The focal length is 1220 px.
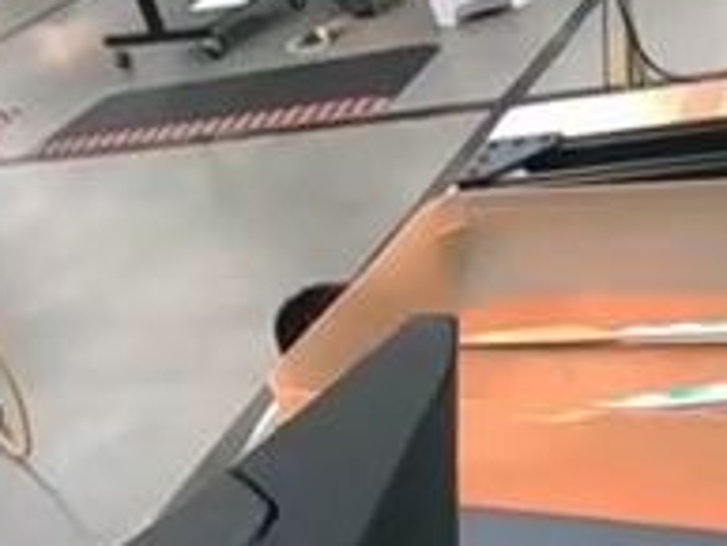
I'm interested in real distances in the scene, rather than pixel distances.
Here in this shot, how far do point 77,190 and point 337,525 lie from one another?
4078mm

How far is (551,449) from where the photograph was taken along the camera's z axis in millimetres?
518

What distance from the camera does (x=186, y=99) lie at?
448.3cm

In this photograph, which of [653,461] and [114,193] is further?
[114,193]

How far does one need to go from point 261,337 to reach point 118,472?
456 mm

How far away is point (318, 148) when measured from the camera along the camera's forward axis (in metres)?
3.678

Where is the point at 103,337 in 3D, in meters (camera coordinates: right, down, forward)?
(-0.621, 0.148, 3.084)

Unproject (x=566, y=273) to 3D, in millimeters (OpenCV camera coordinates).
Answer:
(116, -1, 687)

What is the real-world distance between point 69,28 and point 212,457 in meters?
3.981

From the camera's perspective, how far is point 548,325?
2.236 feet

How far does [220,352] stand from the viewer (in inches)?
111.25

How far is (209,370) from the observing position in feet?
9.053

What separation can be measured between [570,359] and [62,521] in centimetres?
198.2

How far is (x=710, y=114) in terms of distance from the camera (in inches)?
32.03

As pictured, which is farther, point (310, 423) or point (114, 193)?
point (114, 193)

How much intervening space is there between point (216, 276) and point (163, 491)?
84.3 centimetres

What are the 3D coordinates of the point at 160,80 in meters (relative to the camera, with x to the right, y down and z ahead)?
(-0.773, -0.748, 4.779)

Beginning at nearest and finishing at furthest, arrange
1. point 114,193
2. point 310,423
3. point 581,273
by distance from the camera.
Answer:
point 310,423
point 581,273
point 114,193

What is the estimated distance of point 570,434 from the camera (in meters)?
0.508

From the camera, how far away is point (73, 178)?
163.73 inches

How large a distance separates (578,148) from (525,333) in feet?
0.718

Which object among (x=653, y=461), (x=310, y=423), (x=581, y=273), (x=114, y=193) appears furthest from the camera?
(x=114, y=193)
